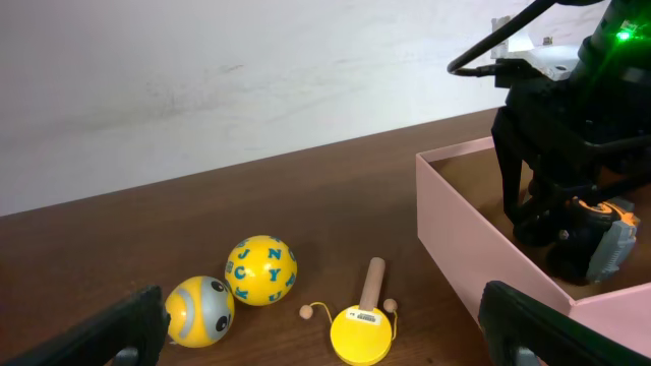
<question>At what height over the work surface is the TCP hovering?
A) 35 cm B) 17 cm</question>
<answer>B) 17 cm</answer>
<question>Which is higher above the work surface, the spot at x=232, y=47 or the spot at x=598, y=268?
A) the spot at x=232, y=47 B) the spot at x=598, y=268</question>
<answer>A) the spot at x=232, y=47</answer>
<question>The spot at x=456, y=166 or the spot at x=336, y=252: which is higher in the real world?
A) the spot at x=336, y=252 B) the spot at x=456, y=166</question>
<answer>B) the spot at x=456, y=166</answer>
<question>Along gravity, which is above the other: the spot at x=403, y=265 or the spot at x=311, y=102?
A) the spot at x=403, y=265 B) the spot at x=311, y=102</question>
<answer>B) the spot at x=311, y=102</answer>
